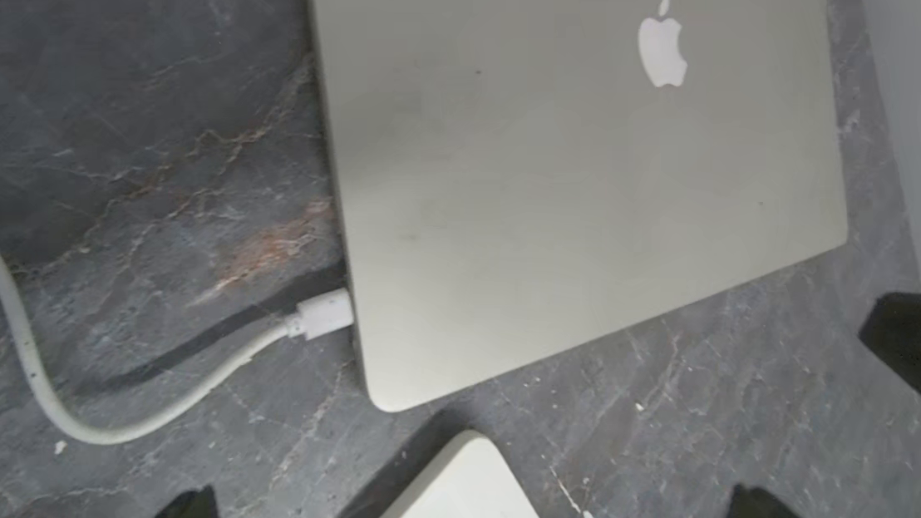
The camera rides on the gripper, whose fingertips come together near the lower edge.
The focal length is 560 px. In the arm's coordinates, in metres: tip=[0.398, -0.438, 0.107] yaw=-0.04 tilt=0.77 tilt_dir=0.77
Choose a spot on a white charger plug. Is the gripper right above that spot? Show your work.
White charger plug: at (323, 312)
Going straight down, the gripper lands at: (299, 390)
Offset right in the picture ≈ 0.004 m
Offset up in the picture ≈ 0.023 m
Picture right, in the arm's axes = (cos(yaw), sin(yaw)) = (cos(-0.04), sin(-0.04)) = (0.999, -0.040)
Picture up, in the arm's axes = (-sin(yaw), cos(yaw)) = (0.040, 0.999)
Move = offset right · picture right + offset up · picture up = 0.004 · (0.999, -0.040) + 0.023 · (0.040, 0.999) = (0.005, 0.023) m
Goal = tip + move = (0.398, -0.438) + (0.005, 0.023) = (0.403, -0.415) m
Distance to move = √(0.005² + 0.023²) = 0.024 m
Lined up (within 0.02 m)? 0.024 ≥ 0.02, so no
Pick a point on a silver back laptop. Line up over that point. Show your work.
Silver back laptop: at (539, 56)
Going straight down, the gripper lands at: (299, 390)
Offset right in the picture ≈ 0.083 m
Offset up in the picture ≈ 0.107 m
Picture right, in the arm's axes = (cos(yaw), sin(yaw)) = (cos(-0.04), sin(-0.04)) = (0.999, -0.040)
Picture up, in the arm's axes = (-sin(yaw), cos(yaw)) = (0.040, 0.999)
Move = offset right · picture right + offset up · picture up = 0.083 · (0.999, -0.040) + 0.107 · (0.040, 0.999) = (0.087, 0.104) m
Goal = tip + move = (0.398, -0.438) + (0.087, 0.104) = (0.485, -0.334) m
Distance to move = √(0.087² + 0.104²) = 0.136 m
Lined up already (within 0.02 m)? 0.136 ≥ 0.02, so no
